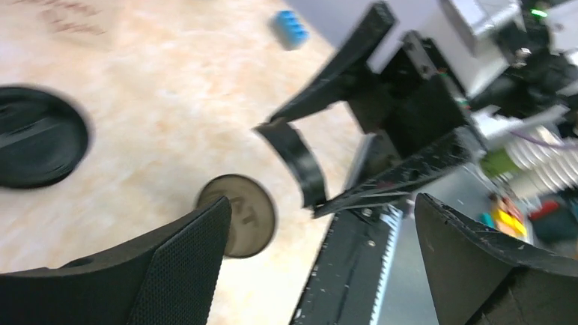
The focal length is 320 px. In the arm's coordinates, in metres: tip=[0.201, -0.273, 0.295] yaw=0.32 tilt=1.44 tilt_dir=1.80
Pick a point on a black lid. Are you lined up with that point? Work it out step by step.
Black lid: pixel (43, 125)
Spot straight below the gripper: (181, 290)
Error right in the picture ≈ -0.165 m
Error up in the picture ≈ 0.122 m
Picture right, in the arm's axes = (cos(yaw), sin(yaw)) = (cos(0.32), sin(0.32)) = (0.949, 0.315)
Picture up, in the arm's axes = (-sin(yaw), cos(yaw)) = (-0.315, 0.949)
Move = error right × picture right + error up × picture up = -0.165 × (0.949, 0.315) + 0.122 × (-0.315, 0.949) = (-0.195, 0.064) m
Target = tip + move = (0.201, -0.273) + (-0.195, 0.064) = (0.006, -0.209) m
Distance to move = √((-0.195)² + 0.064²) = 0.205 m
Lined up (within 0.02 m)? 0.205 ≥ 0.02, so no
